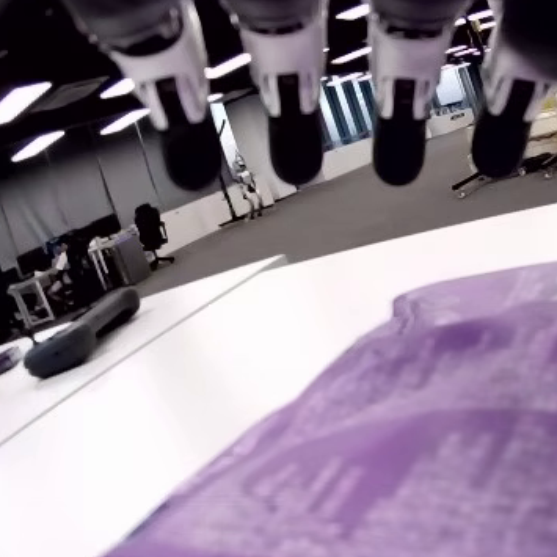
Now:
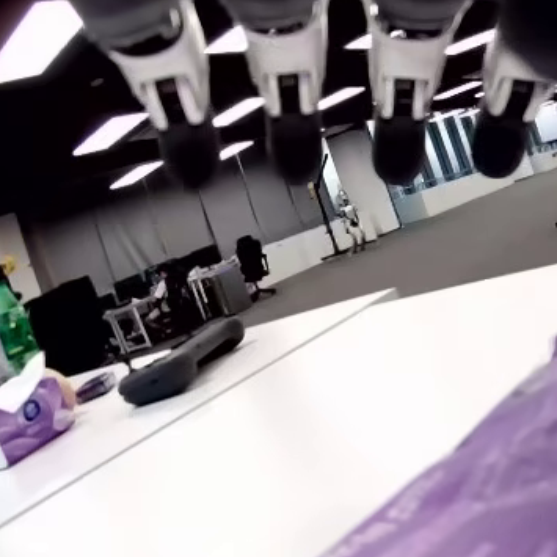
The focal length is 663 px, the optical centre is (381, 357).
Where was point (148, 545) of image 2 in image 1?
[55, 506]
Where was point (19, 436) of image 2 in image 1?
out of view
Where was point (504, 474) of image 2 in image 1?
[321, 414]
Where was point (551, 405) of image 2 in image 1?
[366, 358]
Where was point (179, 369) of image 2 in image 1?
[80, 340]
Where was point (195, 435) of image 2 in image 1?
[95, 402]
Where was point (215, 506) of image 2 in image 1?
[114, 466]
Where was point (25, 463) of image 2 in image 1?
out of view
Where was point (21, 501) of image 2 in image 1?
out of view
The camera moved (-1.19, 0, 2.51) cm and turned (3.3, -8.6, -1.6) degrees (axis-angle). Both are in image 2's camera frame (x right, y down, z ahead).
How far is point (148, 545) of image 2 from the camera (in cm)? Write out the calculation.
Match in image 1: (55, 506)
Lens distortion: too large to triangulate
Depth ≈ 30.1 cm
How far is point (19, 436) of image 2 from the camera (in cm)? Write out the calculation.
Match in image 1: out of view, so can't triangulate
Depth ≈ 63.4 cm
